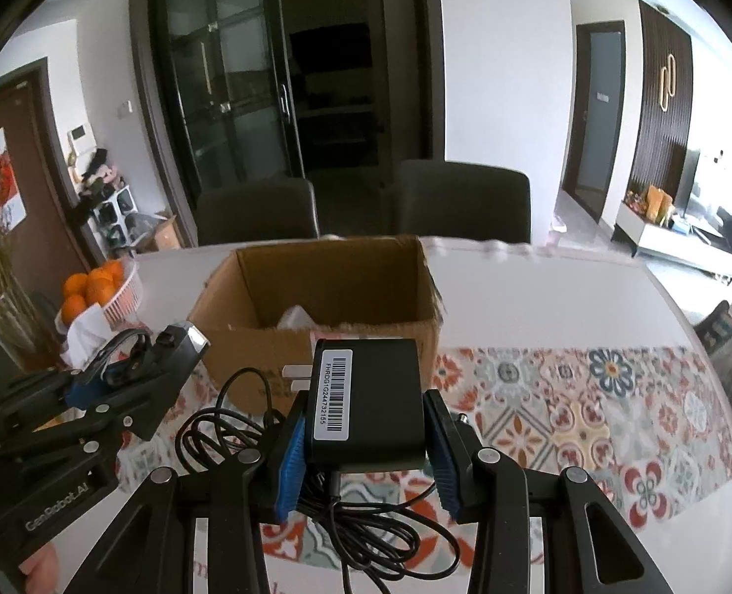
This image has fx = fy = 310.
**Question:** How far away from the viewer does the tiled runner at (586, 414) sit? (Unit: cm) No need to be exact. Number only.
**Answer:** 30

**Question:** Tell me the distance from the viewpoint to the black power adapter at (368, 399). (Unit: cm) No need to be exact. Number only.
**Answer:** 10

**Question:** How far away from the viewer does pixel (529, 324) sit? (Unit: cm) No need to be exact. Number only.
**Answer:** 43

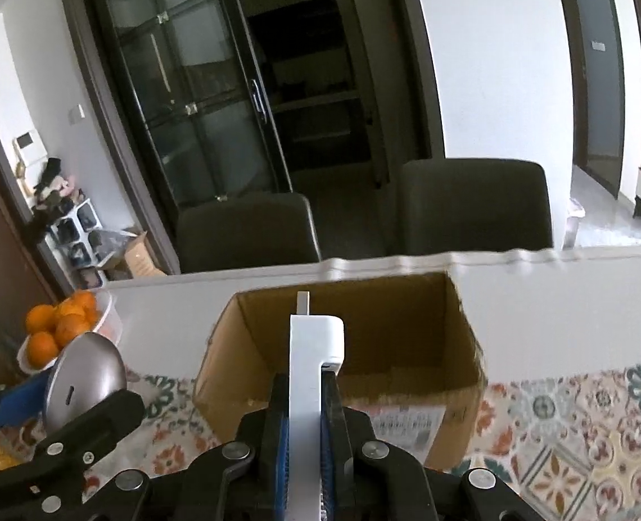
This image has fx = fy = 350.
**Question:** How far away from the viewer does pixel (339, 44) sit? (Unit: cm) No need to be exact. Number only.
**Answer:** 270

**Question:** Tell me the distance from the viewpoint to the open cardboard box at (410, 324). (Unit: cm) No need to be exact. Number only.
**Answer:** 37

**Question:** How far away from the viewer does pixel (163, 140) sit? (Unit: cm) No need to be exact. Number only.
**Answer:** 159

